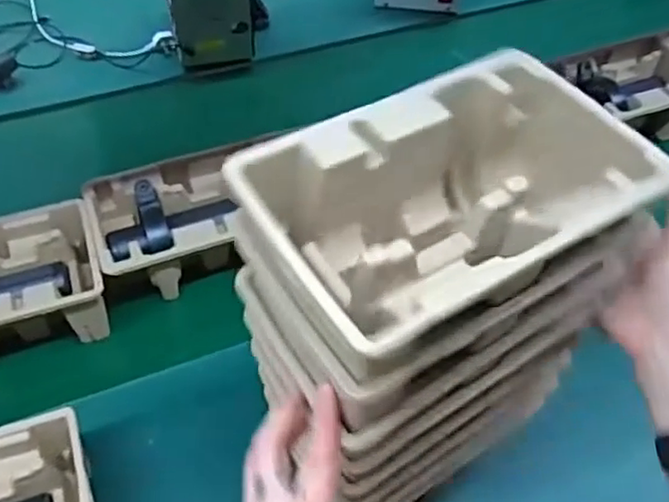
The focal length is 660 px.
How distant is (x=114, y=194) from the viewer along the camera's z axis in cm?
78.7

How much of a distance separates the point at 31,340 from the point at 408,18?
2.779 ft

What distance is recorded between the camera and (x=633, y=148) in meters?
0.391

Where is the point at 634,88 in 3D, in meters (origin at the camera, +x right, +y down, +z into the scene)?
(0.443, -0.241, 0.972)

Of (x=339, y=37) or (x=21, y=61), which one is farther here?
(x=339, y=37)

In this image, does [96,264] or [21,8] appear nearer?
[96,264]

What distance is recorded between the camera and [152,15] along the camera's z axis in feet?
3.626

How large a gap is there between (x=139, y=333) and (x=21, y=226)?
18.9cm

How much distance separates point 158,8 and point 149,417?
0.697 meters

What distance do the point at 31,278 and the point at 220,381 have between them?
25.6 cm

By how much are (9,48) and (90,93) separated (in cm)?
16.6

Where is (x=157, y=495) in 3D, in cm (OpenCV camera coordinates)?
(-20.7, 28.6, 77.5)

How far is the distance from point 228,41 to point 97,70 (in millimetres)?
228

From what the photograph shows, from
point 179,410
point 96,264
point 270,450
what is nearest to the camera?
point 270,450

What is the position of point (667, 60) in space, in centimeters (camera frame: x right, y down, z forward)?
(51.3, -29.3, 101.2)

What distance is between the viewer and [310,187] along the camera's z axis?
1.258 feet

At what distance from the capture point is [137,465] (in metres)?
0.777

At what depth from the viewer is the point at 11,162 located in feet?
3.714

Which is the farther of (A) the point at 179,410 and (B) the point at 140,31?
(B) the point at 140,31

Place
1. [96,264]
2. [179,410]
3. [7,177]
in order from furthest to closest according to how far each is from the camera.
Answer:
[7,177] > [179,410] > [96,264]

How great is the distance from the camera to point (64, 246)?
0.748 m

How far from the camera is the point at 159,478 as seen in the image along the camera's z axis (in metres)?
0.781

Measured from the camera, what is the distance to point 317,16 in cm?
119.2
